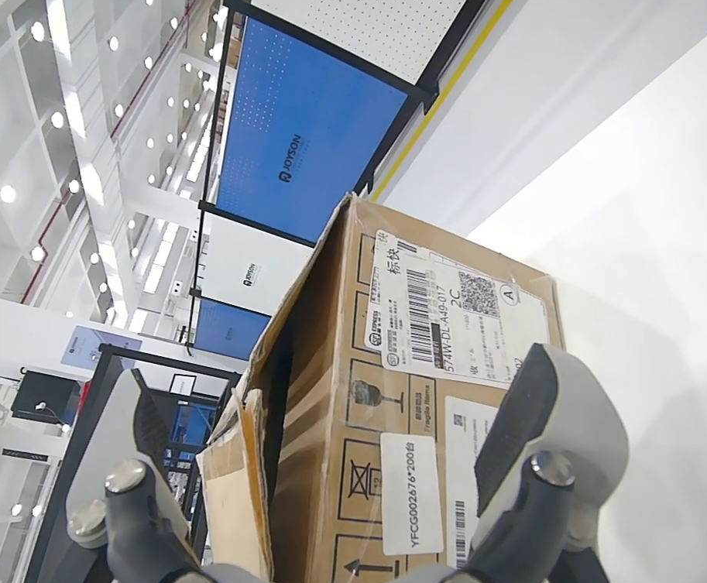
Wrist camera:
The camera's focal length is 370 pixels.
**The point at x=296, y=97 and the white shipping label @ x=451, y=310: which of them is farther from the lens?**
the point at x=296, y=97

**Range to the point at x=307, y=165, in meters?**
approximately 2.715 meters

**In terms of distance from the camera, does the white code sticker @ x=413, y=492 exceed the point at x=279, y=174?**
no

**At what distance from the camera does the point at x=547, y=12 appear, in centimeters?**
approximately 144.2 centimeters

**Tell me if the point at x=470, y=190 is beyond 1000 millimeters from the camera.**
yes

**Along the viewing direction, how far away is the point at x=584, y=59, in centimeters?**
approximately 120.0 centimeters

